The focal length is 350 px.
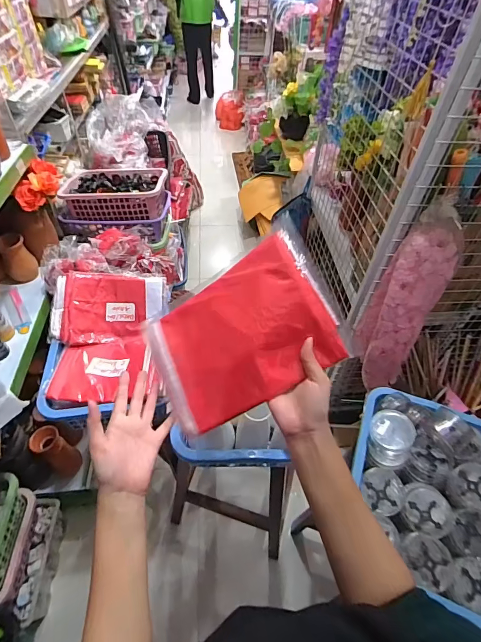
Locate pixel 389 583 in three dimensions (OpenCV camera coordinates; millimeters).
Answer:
(162, 285, 384)

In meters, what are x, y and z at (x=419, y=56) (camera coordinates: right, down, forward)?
(0.435, -0.642, 0.860)

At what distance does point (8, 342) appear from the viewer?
3.762ft

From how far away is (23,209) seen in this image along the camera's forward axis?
4.000ft

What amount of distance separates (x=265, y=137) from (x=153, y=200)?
1.065 metres

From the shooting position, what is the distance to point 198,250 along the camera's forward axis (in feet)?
8.818

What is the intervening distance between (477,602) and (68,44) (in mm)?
2685

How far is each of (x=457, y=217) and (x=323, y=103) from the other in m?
0.877

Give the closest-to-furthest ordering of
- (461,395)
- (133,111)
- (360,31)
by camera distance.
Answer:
(360,31) < (461,395) < (133,111)

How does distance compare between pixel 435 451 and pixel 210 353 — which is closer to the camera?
pixel 210 353

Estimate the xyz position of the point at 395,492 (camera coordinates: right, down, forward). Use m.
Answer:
(0.327, 0.361, 0.745)

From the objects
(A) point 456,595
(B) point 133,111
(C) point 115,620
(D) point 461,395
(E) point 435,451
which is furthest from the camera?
(B) point 133,111

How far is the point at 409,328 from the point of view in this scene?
1.002 m

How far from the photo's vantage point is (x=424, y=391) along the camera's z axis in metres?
1.269

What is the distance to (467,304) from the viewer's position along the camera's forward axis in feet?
3.975

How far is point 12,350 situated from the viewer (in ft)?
3.773

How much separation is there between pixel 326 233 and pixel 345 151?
0.346 metres

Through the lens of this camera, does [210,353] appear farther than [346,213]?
No

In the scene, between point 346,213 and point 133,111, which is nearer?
point 346,213

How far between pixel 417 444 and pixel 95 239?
124.3cm

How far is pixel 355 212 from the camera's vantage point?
4.056ft

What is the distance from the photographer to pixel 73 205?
4.877ft

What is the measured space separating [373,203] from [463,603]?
99.9cm
